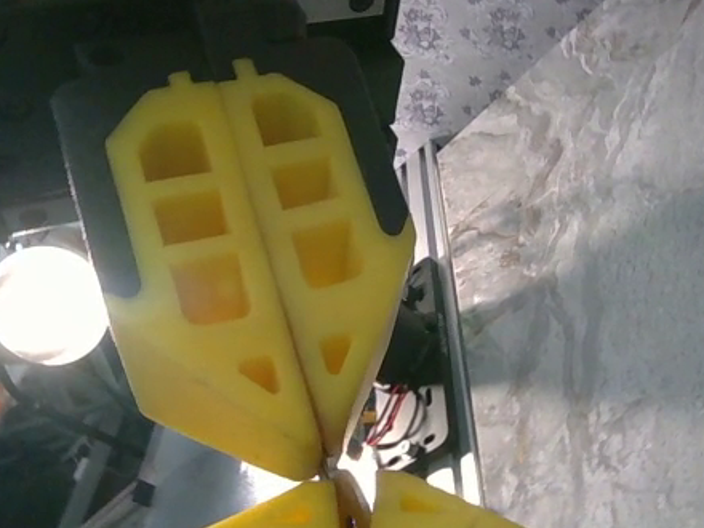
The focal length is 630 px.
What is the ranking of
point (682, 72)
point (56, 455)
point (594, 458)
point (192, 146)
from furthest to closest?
point (56, 455), point (682, 72), point (594, 458), point (192, 146)

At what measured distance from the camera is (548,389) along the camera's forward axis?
1.216 feet

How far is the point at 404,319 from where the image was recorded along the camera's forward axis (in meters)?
0.47

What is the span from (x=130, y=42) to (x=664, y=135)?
1.288 ft

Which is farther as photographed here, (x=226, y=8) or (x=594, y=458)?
(x=594, y=458)

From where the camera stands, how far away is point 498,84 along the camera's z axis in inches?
26.48

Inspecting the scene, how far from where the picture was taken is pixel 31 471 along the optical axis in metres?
2.95

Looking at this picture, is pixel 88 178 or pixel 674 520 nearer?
pixel 88 178

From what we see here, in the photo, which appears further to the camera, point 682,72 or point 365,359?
point 682,72

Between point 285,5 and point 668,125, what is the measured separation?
379 millimetres

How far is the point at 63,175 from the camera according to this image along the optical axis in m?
0.13

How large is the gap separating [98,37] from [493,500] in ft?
1.07

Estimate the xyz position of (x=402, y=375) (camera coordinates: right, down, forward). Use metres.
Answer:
(0.038, 0.084, 0.470)

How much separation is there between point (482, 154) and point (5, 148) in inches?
20.54

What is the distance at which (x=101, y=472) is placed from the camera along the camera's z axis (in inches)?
112.42

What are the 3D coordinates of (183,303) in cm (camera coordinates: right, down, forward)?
(-2.5, 0.6, 9.3)

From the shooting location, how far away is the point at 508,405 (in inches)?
15.36

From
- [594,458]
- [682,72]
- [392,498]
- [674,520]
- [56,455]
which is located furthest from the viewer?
[56,455]

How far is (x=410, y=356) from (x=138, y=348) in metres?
0.38

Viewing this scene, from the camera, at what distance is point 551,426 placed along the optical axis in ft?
1.16

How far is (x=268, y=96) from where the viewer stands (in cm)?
10.5

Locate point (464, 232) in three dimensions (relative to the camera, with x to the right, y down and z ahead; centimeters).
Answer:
(9.8, -2.7, 54.7)

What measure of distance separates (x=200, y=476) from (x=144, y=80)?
68.3cm
